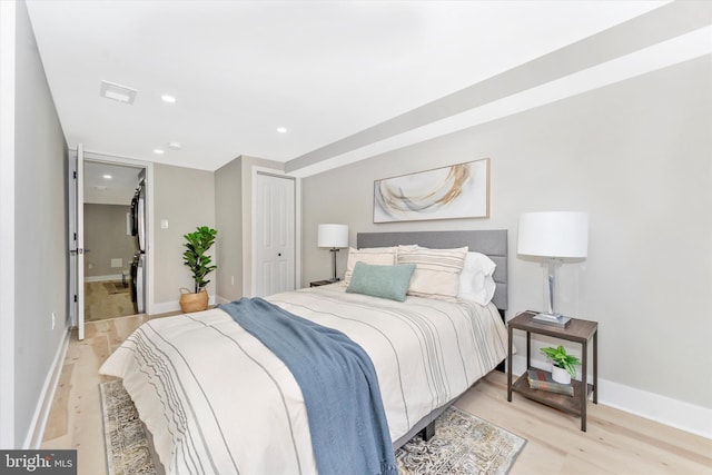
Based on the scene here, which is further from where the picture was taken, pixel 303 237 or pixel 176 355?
pixel 303 237

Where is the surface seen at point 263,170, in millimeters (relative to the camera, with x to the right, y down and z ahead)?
(-1368, -983, 4316)

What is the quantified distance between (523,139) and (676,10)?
3.31 ft

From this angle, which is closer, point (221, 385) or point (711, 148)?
point (221, 385)

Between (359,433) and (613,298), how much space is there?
6.45ft

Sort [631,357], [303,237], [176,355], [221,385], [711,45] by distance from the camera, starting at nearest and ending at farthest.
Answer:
1. [221,385]
2. [176,355]
3. [711,45]
4. [631,357]
5. [303,237]

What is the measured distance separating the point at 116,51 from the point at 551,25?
2.68 meters

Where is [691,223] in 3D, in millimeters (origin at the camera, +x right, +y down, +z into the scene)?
(1997, -86, 1745)

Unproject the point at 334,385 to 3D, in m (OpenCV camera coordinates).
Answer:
(-0.09, 0.60, 1.19)

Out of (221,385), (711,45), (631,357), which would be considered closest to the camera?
(221,385)

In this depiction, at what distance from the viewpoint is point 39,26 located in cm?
164

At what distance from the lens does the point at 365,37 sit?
1793 millimetres

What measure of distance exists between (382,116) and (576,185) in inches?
69.6

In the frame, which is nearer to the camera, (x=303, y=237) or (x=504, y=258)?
(x=504, y=258)

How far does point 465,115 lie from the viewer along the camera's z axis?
245cm

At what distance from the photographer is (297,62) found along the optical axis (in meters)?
2.04

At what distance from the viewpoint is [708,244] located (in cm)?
170

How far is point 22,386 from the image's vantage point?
147 cm

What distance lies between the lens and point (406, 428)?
4.73 ft

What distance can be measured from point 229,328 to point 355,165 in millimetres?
2782

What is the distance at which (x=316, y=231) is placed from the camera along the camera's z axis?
4.53 metres

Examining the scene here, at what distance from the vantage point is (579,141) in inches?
84.4

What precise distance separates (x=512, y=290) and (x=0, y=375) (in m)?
3.06
